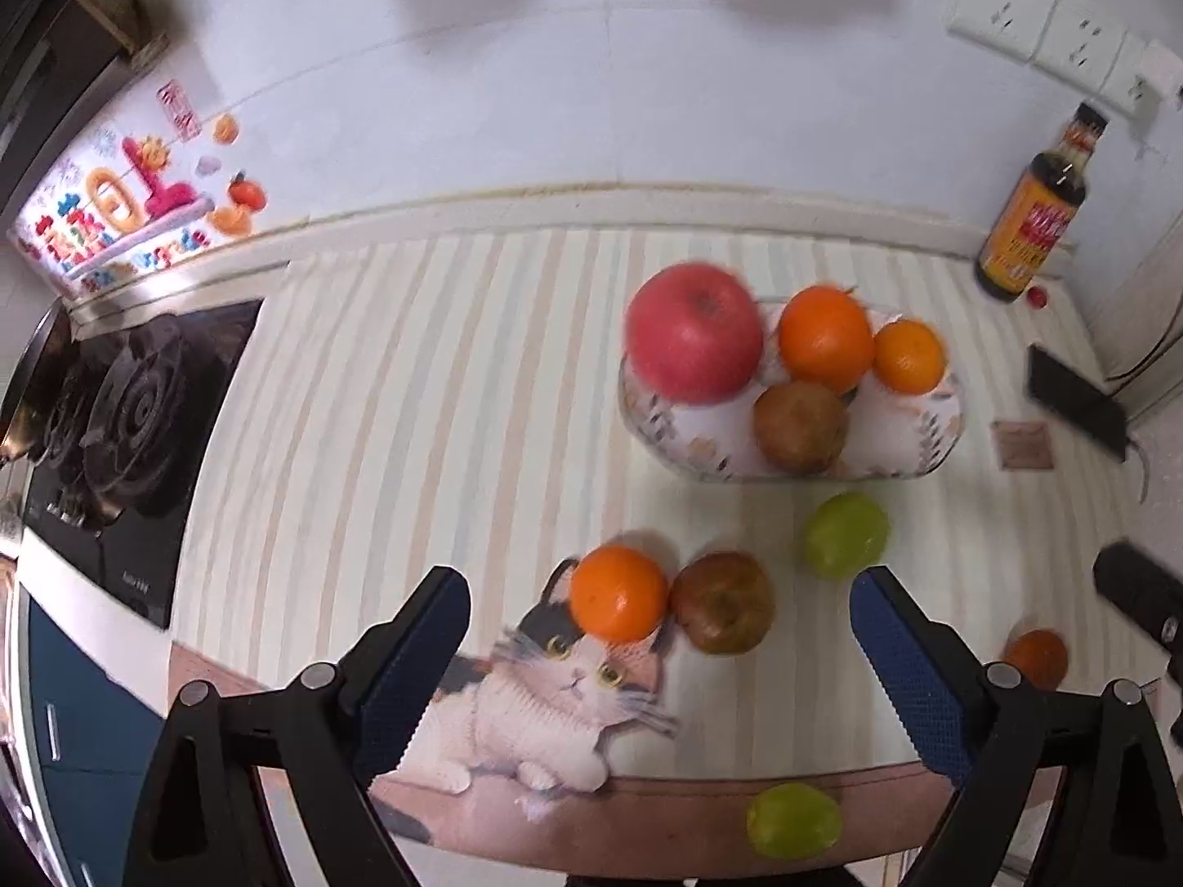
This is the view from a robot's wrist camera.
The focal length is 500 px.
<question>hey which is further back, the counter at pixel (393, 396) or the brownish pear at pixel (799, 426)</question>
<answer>The farther one is the counter.</answer>
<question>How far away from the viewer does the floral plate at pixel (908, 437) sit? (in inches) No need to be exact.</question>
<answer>The floral plate at pixel (908, 437) sits about 14 in away.</answer>
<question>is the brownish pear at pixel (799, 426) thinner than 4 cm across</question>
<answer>no</answer>
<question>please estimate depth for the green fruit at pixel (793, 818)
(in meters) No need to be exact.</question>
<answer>Estimated at 0.22 m.</answer>
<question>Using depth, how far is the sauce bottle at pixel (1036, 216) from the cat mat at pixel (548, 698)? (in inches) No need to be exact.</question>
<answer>About 23 in.</answer>
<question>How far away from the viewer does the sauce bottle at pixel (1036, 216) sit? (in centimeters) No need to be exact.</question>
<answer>The sauce bottle at pixel (1036, 216) sits about 34 cm away.</answer>
